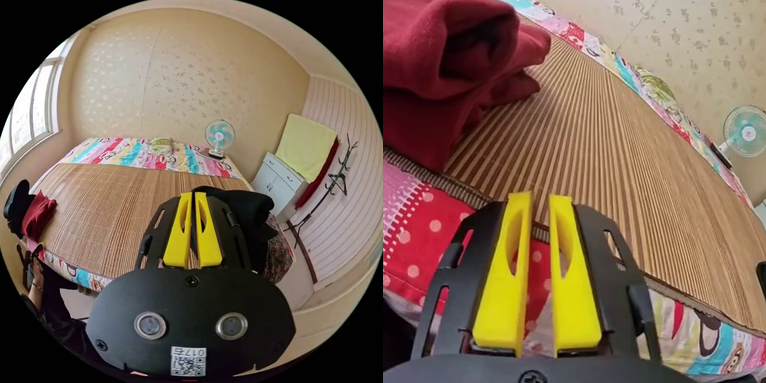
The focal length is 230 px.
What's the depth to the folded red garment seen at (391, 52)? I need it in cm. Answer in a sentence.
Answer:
It's about 11 centimetres away.
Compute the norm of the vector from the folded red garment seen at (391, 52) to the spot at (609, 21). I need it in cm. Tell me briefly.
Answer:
About 213 centimetres, straight-line.
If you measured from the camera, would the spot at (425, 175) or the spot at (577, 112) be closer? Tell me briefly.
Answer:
Should be the spot at (425, 175).
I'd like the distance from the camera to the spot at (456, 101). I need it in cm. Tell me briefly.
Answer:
Approximately 19 centimetres.
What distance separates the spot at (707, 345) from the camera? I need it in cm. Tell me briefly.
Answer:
Estimated at 32 centimetres.
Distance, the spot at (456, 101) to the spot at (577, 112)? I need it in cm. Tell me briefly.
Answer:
About 34 centimetres, straight-line.
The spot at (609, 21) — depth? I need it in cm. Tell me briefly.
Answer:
169 centimetres or so.
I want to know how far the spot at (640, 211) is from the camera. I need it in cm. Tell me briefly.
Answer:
38 centimetres.
